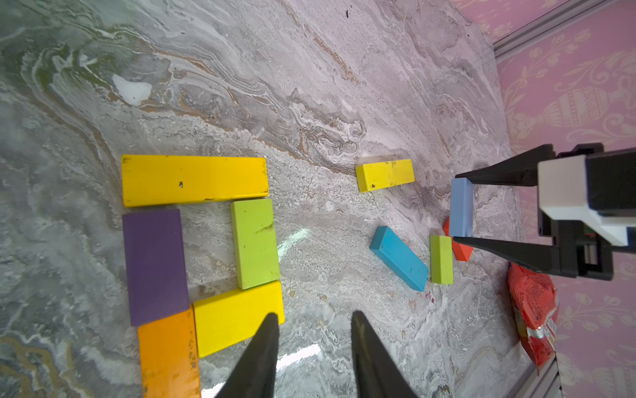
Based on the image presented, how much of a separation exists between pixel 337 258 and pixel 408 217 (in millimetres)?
129

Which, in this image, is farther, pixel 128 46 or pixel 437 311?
pixel 437 311

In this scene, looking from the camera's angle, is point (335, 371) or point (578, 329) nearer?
point (335, 371)

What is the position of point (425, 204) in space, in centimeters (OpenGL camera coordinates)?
(16.0, -1.2, -32.3)

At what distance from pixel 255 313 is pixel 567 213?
0.208 m

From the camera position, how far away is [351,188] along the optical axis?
0.249 m

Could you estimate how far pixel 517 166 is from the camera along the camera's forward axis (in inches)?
8.29

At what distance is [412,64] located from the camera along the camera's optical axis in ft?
1.156

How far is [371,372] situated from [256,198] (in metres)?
0.139

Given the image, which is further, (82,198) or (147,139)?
(147,139)

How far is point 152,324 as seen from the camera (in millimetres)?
131

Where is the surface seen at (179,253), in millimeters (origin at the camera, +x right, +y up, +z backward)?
(-87, -34, -142)

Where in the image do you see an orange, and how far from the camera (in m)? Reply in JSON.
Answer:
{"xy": [169, 355], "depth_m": 0.133}

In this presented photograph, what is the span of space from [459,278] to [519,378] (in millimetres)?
260

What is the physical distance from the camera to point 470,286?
0.362m

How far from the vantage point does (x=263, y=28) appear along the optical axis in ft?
0.702

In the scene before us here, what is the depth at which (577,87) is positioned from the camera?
1.654 ft

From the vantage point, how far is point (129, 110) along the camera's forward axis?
15.0 centimetres
